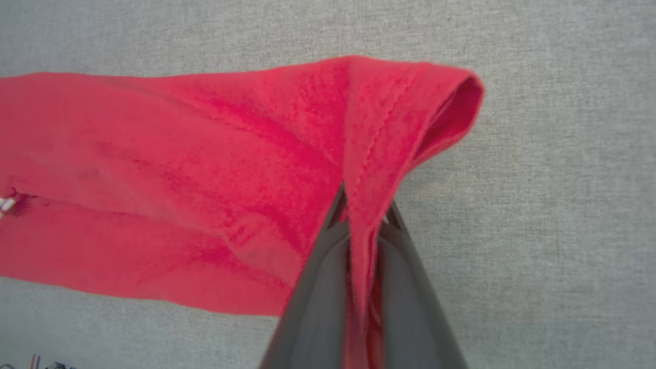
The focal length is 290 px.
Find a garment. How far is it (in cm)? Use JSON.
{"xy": [185, 155], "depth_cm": 15.8}
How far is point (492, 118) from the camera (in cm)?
13.2
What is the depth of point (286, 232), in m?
0.145
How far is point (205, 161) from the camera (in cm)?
15.6
